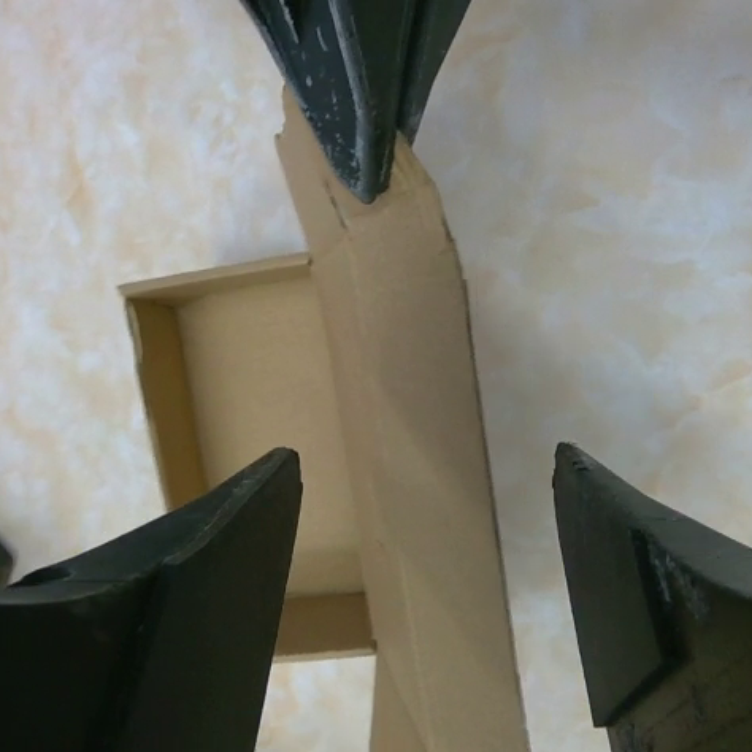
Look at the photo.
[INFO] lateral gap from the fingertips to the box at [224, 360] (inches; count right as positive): -4.2
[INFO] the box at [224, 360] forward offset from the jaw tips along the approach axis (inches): 5.4
